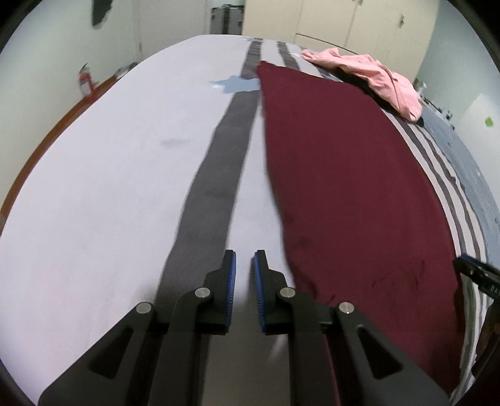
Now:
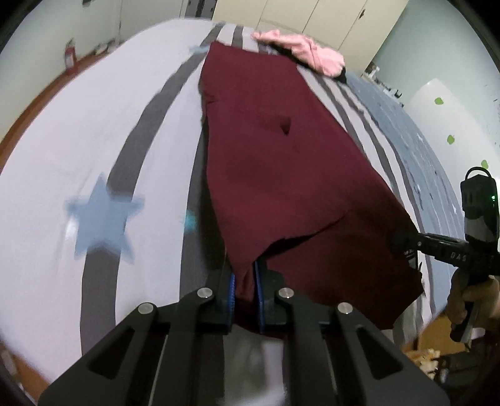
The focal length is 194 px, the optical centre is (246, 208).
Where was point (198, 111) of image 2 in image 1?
hidden
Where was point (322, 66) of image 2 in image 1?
[407, 108]
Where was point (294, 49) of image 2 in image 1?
[372, 80]
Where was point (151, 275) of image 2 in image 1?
out of view
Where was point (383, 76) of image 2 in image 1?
[430, 94]
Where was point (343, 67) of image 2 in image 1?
[420, 103]
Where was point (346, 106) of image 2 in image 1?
[445, 179]
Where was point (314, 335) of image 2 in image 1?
on the gripper
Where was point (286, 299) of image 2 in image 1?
on the gripper
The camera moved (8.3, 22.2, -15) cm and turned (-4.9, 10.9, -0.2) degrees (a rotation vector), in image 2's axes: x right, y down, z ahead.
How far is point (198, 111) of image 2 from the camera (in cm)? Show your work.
In image 1: hidden, so can't triangulate
Estimated depth ~ 25.9 cm
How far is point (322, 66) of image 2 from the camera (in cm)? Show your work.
In image 1: (407, 108)
Lens distortion: too large to triangulate
Estimated depth ~ 52.4 cm
